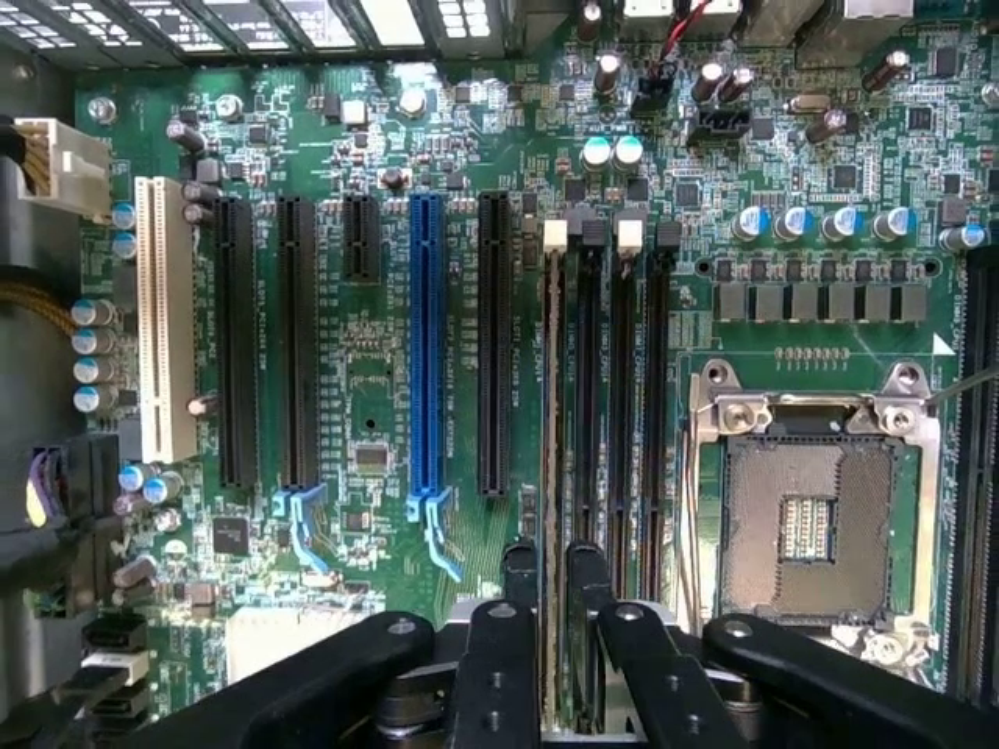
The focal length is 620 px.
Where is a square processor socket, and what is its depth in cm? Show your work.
Location: (806, 498)
Endpoints: (803, 624), (811, 438)
Size in the image = sqrt((811 - 803)^2 + (624 - 438)^2) = 186 px
True size: about 5.7 cm
Depth = focal length * true size / size in the image = 620 * 5.7 / 186 = 19.0 cm
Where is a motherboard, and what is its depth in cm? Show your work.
Location: (448, 311)
Endpoints: (82, 380), (961, 369)
Size in the image = sqrt((961 - 82)^2 + (380 - 369)^2) = 879 px
True size: about 26.9 cm
Depth = focal length * true size / size in the image = 620 * 26.9 / 879 = 19.0 cm
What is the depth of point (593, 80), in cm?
18.2
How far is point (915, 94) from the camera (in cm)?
17.8
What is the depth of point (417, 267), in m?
0.182
